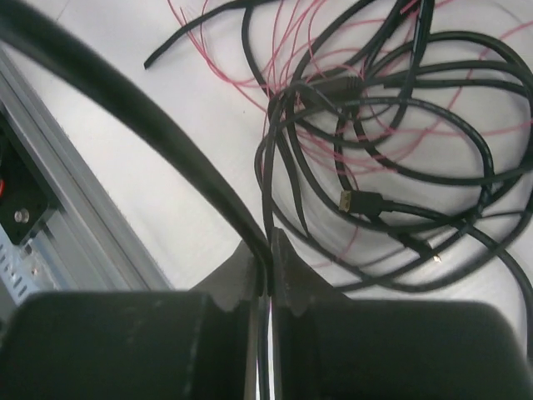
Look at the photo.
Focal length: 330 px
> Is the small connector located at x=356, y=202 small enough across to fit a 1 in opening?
yes
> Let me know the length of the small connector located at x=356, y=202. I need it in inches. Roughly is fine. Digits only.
1
